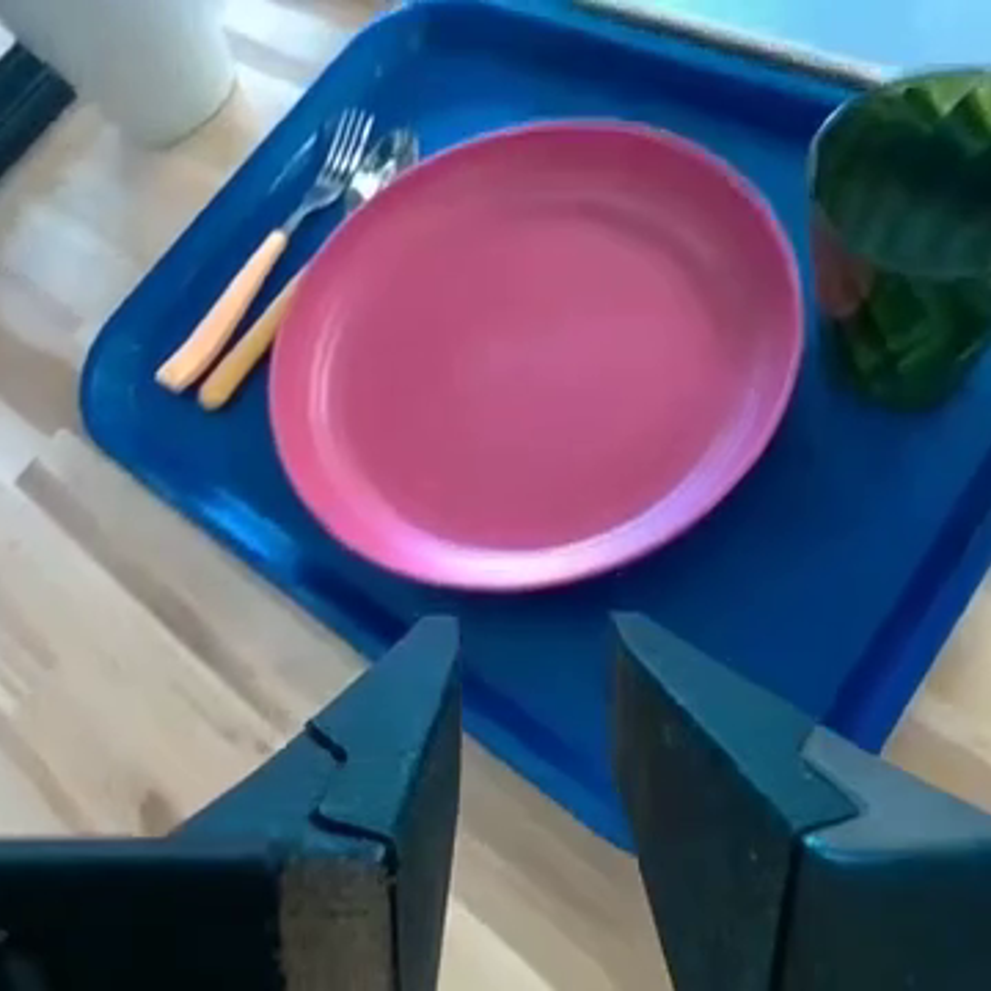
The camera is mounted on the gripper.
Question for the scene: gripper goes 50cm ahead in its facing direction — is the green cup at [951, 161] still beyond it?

no

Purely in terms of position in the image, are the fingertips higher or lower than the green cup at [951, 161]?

lower

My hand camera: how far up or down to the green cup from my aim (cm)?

5.8cm up

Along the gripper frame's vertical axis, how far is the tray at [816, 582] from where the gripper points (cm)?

10.8cm down

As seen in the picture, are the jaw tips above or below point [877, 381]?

below

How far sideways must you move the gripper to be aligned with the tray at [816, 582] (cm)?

13.8cm to the right

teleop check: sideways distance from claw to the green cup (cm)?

18.1cm to the right

